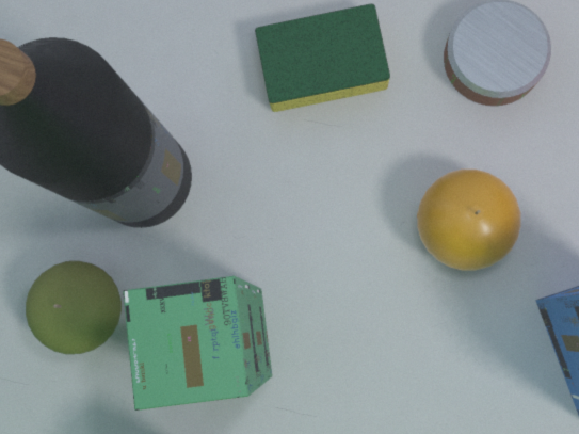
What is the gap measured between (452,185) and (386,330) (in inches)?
5.43

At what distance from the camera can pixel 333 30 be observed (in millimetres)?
683

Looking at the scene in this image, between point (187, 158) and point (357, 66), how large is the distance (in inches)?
6.48

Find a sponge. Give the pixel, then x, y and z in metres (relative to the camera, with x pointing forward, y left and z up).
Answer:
[323, 58], at (0.680, -0.029, 0.133)

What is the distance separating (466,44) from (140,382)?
383 mm

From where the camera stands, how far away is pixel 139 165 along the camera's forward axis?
1.779 feet

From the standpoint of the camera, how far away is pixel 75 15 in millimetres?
734

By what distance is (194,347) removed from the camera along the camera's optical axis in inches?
19.73

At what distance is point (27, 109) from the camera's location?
427 millimetres

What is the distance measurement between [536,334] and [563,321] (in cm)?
6.2

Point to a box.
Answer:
(196, 341)

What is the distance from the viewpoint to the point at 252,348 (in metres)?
0.554

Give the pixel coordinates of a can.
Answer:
[497, 52]

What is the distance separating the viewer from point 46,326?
63.2 centimetres

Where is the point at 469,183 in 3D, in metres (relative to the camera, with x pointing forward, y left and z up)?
(0.625, -0.138, 0.025)

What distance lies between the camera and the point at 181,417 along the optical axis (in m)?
0.683

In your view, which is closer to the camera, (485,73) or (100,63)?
(100,63)

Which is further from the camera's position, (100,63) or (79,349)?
(79,349)

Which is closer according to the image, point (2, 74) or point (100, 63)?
point (2, 74)

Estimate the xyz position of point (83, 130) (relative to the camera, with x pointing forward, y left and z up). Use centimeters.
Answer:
(45.7, 11.6, 4.9)
